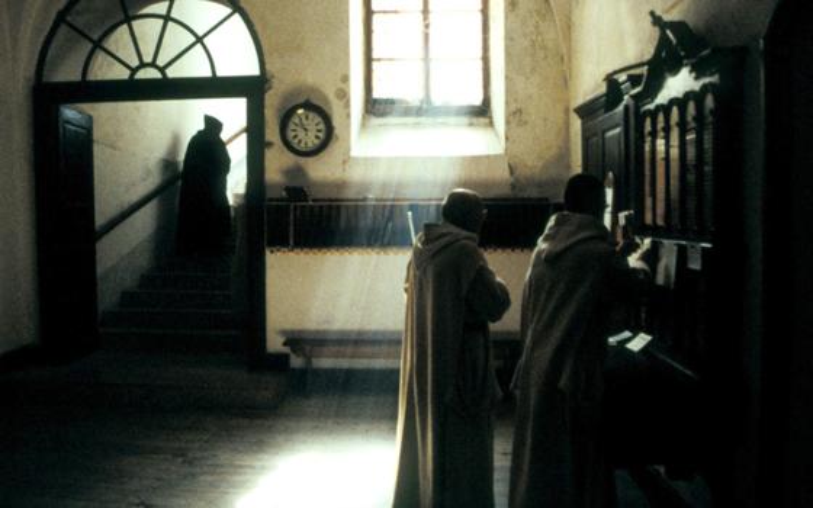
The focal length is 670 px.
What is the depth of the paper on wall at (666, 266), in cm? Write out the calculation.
Edge pixels: (669, 241), (664, 286)
Actual size ≈ 21.8 cm
Size in pixels = √((669 − 664)² + (286 − 241)²) = 45 px
Depth = focal length × actual size / size in pixels = 670 × 21.8 / 45 = 324.6 cm
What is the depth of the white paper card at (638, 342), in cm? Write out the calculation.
Edge pixels: (629, 350), (648, 334)
Actual size ≈ 11.6 cm
Size in pixels = √((648 − 629)² + (350 − 334)²) = 25 px
Depth = focal length × actual size / size in pixels = 670 × 11.6 / 25 = 310.9 cm
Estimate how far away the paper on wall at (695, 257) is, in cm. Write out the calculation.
Edge pixels: (694, 244), (694, 270)
Actual size ≈ 11.8 cm
Size in pixels = 270 − 244 = 26 px
Depth = focal length × actual size / size in pixels = 670 × 11.8 / 26 = 304.1 cm
